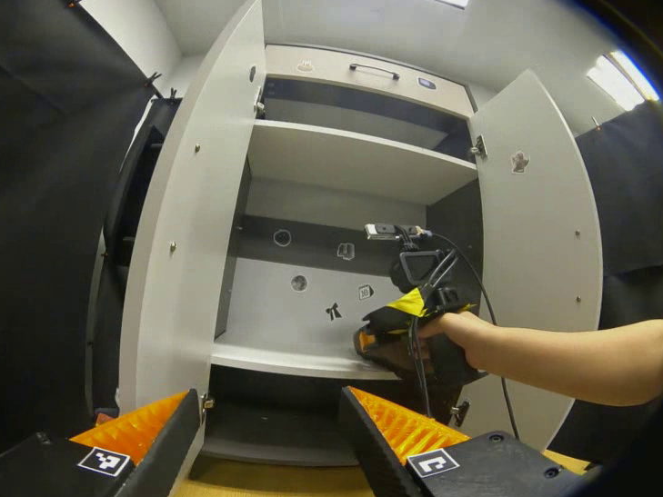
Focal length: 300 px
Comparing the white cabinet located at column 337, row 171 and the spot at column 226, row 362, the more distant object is the white cabinet located at column 337, row 171.
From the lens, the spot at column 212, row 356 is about 0.395 metres away.
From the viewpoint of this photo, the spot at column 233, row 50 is 0.240 metres away.
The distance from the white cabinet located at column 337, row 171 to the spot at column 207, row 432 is 0.724 metres.
